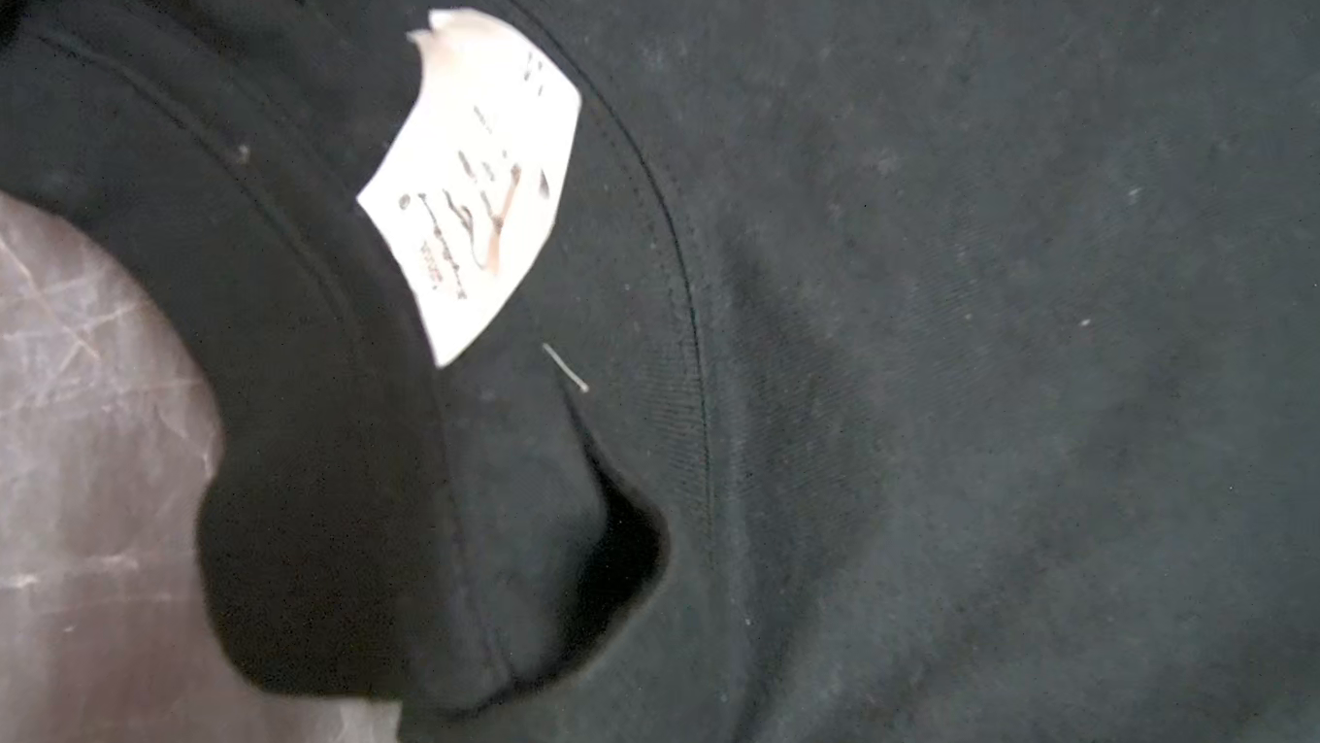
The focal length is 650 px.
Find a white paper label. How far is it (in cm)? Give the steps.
Position in the image: (457, 200)
Opposite edges: (420, 314), (515, 30)
Apparent size = sqrt((515 - 420)^2 + (314 - 30)^2) = 299 px
Real size: about 4.7 cm
Depth = focal length * real size / apparent size = 650 * 4.7 / 299 = 10.2 cm
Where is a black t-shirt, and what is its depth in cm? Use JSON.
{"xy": [1059, 289], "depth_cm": 11.0}
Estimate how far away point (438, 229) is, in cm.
9.9
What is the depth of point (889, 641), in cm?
9.9
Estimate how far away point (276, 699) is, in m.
0.111
